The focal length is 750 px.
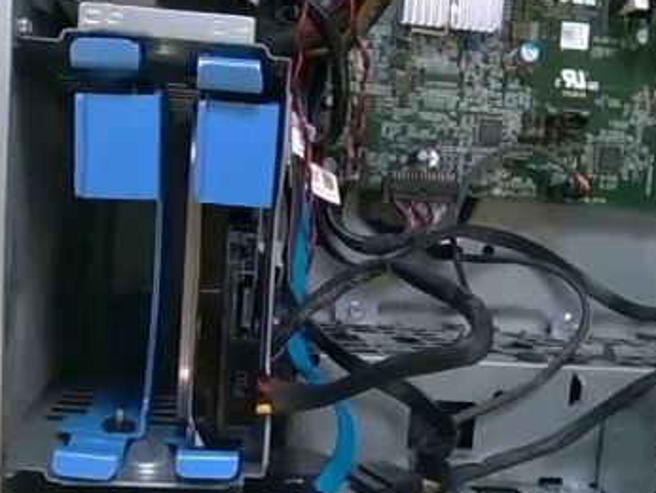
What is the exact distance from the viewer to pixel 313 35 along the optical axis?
0.883 feet

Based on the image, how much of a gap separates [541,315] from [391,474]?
145 millimetres

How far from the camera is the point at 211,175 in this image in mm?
189

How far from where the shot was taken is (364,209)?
344 millimetres

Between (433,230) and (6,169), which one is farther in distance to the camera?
(433,230)

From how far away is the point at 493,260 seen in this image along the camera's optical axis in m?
0.360

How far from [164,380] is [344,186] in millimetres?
138

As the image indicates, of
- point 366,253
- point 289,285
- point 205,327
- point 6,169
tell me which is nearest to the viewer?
point 6,169

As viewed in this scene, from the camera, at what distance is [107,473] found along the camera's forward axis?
18.3 cm

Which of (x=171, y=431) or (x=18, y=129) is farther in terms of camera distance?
(x=171, y=431)

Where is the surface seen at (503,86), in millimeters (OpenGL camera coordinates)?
(77, 71, -348)

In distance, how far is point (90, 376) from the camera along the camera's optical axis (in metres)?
0.281

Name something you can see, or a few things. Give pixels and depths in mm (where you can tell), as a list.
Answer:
- disk (226, 315): 196 mm
- blue cable (344, 437)

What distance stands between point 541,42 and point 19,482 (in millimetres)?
284

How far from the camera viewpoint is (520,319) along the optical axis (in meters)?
0.366

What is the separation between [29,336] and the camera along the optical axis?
0.716 feet

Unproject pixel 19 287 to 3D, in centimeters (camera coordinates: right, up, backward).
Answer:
(-8.7, -1.1, -20.4)

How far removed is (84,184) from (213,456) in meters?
0.077
